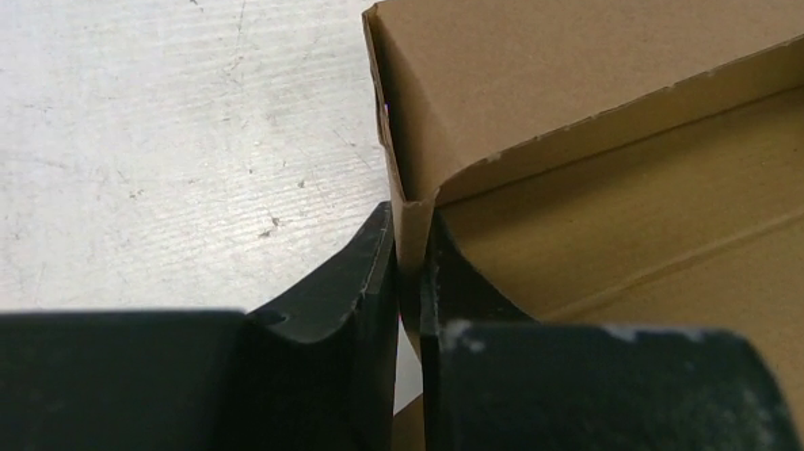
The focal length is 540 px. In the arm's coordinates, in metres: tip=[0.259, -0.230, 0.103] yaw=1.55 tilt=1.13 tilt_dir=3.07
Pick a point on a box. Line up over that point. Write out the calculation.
Box: at (525, 119)
Where the gripper would land: (413, 220)
Gap right in the picture ~ 0.018 m
Gap up in the picture ~ 0.012 m
Picture right, in the arm's axes = (cos(yaw), sin(yaw)) = (cos(1.55), sin(1.55)) = (0.021, 1.000)
Picture up, in the arm's axes = (-sin(yaw), cos(yaw)) = (-1.000, 0.021)
Move = gap right * picture right + gap up * picture up = 0.018 * (0.021, 1.000) + 0.012 * (-1.000, 0.021) = (-0.012, 0.018) m
Target = tip + move = (0.259, -0.230) + (-0.012, 0.018) = (0.247, -0.212) m
Length of the move = sqrt((-0.012)**2 + 0.018**2) = 0.022 m
Lined up to begin with (within 0.02 m)? 0.022 >= 0.02, so no
